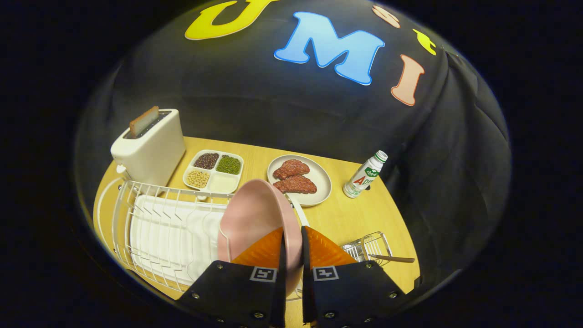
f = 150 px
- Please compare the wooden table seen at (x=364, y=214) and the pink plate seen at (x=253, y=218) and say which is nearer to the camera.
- The pink plate is in front.
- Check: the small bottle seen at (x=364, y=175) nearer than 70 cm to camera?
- yes
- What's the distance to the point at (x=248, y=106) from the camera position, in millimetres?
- Looks like 448 mm.
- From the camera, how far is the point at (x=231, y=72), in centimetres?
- The point at (x=231, y=72) sits about 34.4 cm away.
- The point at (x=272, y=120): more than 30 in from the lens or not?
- no
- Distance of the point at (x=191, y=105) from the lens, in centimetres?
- I'd estimate 38.6 cm.
